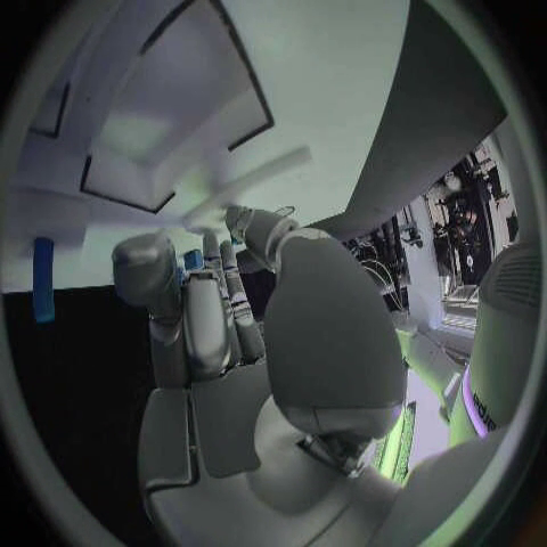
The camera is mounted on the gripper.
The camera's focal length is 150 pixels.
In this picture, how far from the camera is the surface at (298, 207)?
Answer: roughly 160 millimetres
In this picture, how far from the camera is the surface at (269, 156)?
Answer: roughly 81 millimetres
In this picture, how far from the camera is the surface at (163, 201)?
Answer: roughly 61 millimetres
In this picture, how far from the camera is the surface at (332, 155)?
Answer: roughly 92 millimetres
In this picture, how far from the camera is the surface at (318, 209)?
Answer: roughly 183 millimetres
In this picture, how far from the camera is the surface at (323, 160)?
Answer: roughly 95 millimetres
